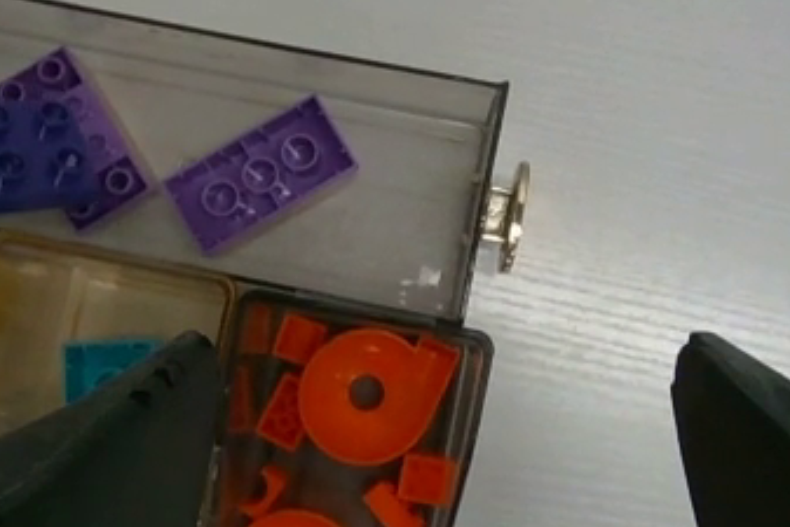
Q: left or right: gripper position relative to the small metal latch at pixel (507, 218) in the image?
[A] right [B] left
A: [B]
Q: Would 6cm of travel straight ahead put the fingertips further forward than the small metal latch at pixel (507, 218)?
[A] No [B] Yes
A: [A]
